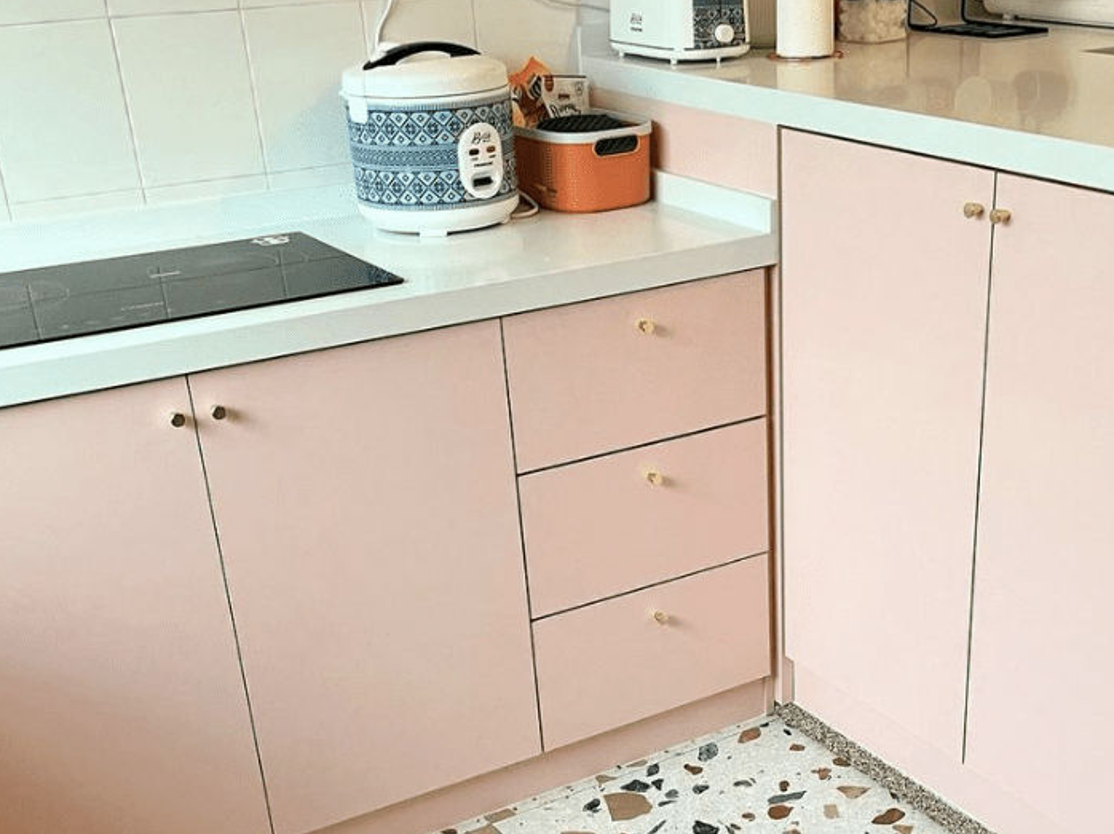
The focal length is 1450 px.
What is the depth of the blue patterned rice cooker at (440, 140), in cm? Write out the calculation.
Edge pixels: (426, 43), (426, 236)
Physical span ≈ 27.1 cm
Span in pixels = 236 − 43 = 193 px
Depth = focal length × physical span / span in pixels = 1450 × 27.1 / 193 = 203.6 cm
